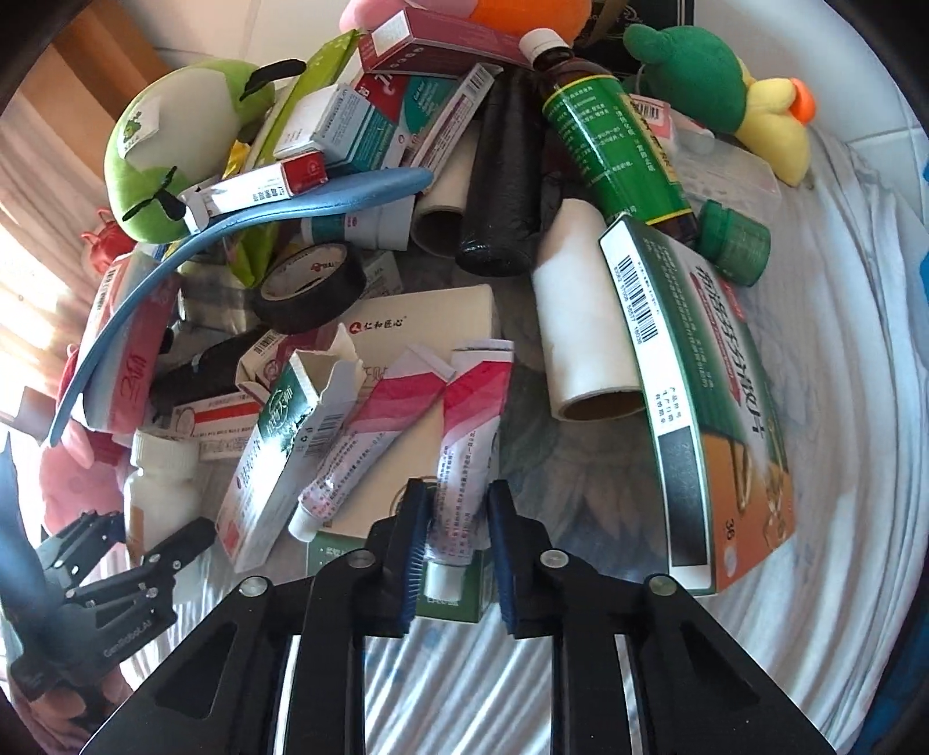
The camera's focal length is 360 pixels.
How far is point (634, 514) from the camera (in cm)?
13.1
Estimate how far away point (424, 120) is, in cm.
15.1
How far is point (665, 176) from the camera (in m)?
0.120
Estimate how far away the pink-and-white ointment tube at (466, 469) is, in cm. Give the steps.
True size ≈ 1.7 cm
Opposite edges: (438, 464), (489, 474)
Size in the image = √((489 - 438)² + (474 - 464)²) = 52 px
Distance from the camera = focal length · true size / size in the image = 360 · 1.7 / 52 = 11.8 cm
